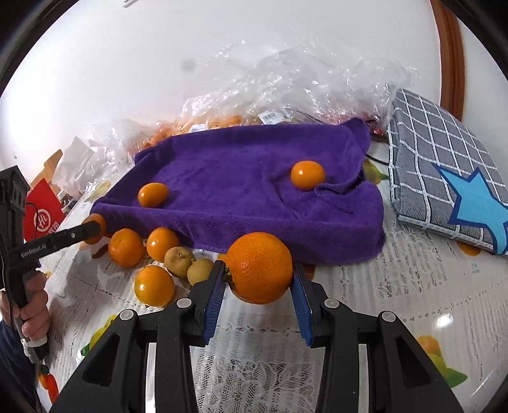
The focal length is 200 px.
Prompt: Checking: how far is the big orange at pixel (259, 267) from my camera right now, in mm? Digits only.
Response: 101

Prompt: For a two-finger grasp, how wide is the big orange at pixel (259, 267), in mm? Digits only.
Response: 35

